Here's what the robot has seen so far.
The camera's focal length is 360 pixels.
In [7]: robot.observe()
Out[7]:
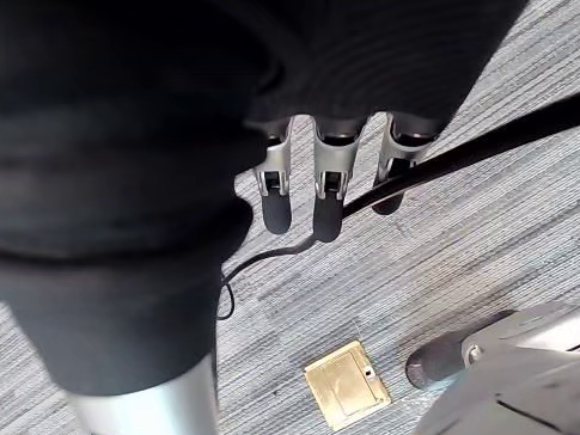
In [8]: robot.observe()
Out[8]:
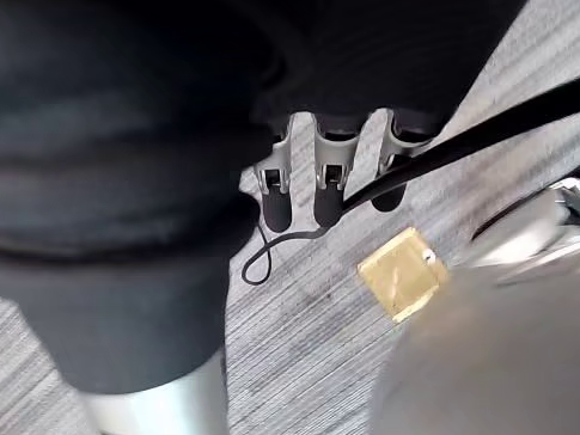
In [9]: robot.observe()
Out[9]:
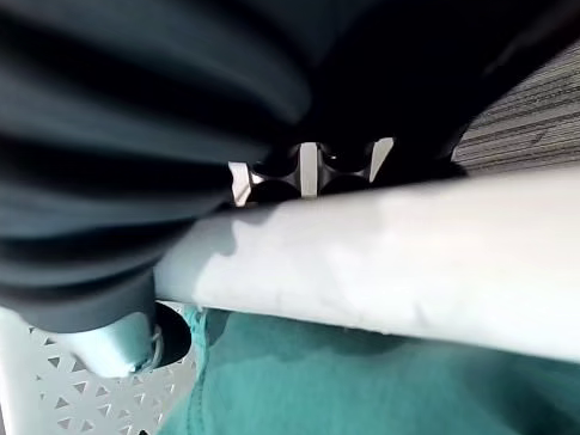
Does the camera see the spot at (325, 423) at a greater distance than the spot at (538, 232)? Yes
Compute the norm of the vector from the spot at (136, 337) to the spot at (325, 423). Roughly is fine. Roughly 0.05 m
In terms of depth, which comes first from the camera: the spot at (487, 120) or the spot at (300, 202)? The spot at (300, 202)
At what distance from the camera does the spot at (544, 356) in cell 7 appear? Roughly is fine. Roughly 0.19 m
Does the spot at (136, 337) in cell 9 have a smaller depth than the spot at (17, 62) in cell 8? No
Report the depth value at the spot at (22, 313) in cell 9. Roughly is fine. Roughly 0.07 m
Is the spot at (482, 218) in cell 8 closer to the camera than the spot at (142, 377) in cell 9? No
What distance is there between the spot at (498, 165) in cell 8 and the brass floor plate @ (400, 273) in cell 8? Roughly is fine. Roughly 0.22 m
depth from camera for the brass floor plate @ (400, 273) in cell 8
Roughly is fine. Roughly 0.54 m
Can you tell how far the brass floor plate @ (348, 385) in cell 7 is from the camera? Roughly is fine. Roughly 0.55 m
